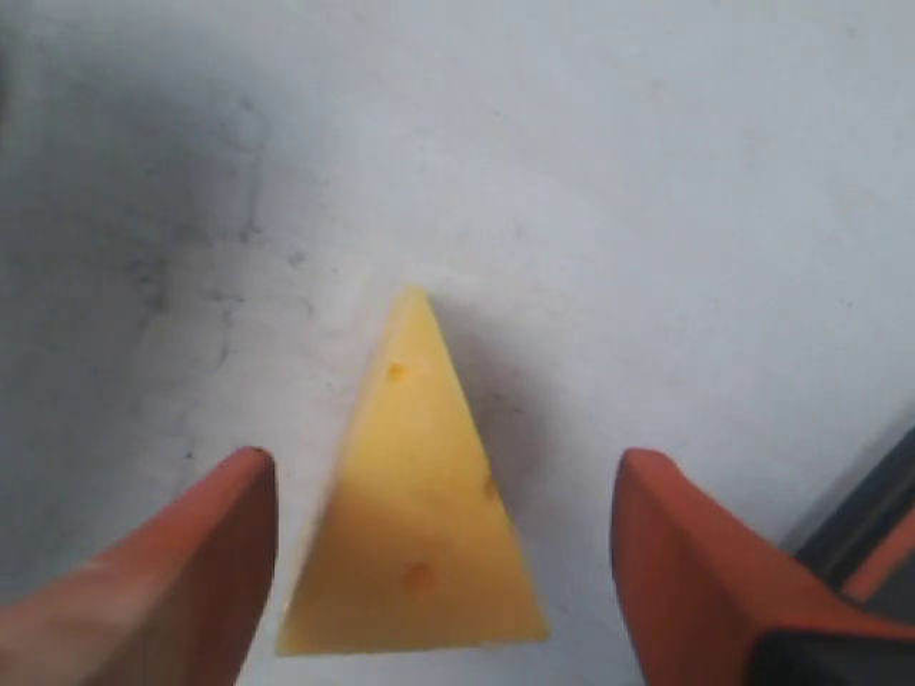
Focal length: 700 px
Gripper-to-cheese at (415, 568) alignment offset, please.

0.7 cm left, 1.5 cm down

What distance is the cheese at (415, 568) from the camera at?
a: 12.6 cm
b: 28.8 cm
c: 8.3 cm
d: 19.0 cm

a

